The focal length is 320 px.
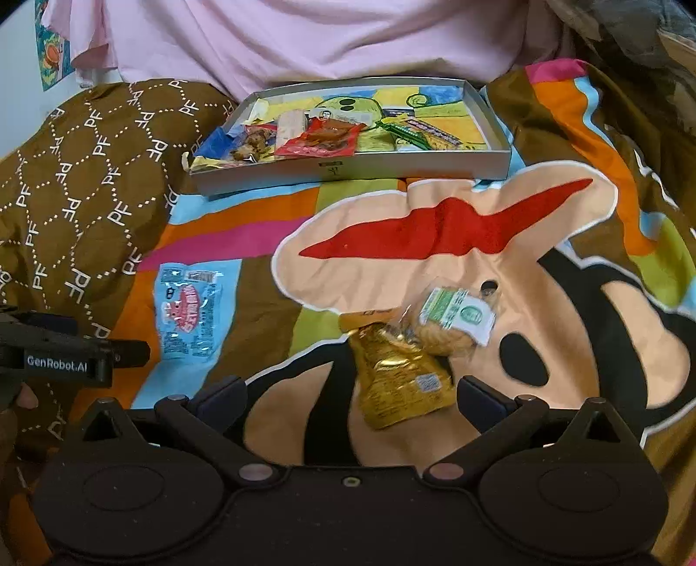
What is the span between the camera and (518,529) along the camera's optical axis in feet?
0.123

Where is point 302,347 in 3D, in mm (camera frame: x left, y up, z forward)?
(38, -37, 252)

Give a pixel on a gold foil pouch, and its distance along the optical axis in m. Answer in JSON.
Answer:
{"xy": [398, 376], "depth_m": 0.211}

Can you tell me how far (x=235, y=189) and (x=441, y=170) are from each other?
222 millimetres

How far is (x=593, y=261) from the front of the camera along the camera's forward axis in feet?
0.558

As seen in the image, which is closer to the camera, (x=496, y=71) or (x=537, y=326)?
(x=537, y=326)

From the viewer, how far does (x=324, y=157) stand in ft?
0.949

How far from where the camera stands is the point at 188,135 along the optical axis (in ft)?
1.198

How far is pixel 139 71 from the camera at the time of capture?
1.265ft

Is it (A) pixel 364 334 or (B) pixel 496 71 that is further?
(B) pixel 496 71

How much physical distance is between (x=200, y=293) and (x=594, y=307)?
0.307m

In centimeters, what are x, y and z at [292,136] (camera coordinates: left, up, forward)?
(6.7, 18.5, 33.2)

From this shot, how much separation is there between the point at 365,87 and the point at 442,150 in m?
0.260

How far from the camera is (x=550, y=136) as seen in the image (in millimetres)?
262

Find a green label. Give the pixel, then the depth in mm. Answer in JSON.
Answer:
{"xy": [455, 325], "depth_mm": 201}

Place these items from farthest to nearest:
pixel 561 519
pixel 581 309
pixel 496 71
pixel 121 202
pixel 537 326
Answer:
pixel 496 71, pixel 121 202, pixel 537 326, pixel 581 309, pixel 561 519

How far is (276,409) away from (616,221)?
0.965 ft

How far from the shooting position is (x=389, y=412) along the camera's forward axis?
0.196 metres

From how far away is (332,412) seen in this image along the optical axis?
0.680 feet

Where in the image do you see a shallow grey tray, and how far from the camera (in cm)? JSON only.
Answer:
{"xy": [348, 167], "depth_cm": 30.0}
